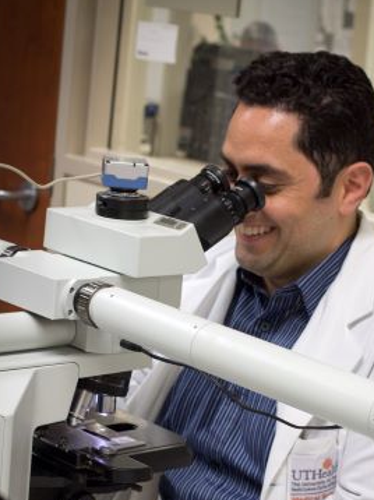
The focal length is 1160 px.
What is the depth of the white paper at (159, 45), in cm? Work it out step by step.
Edges: (156, 21), (156, 63)
Real size ≈ 12.1 cm
Apparent size = 63 - 21 = 42 px
Distance from the camera = focal length * real size / apparent size = 1160 * 12.1 / 42 = 334.2 cm
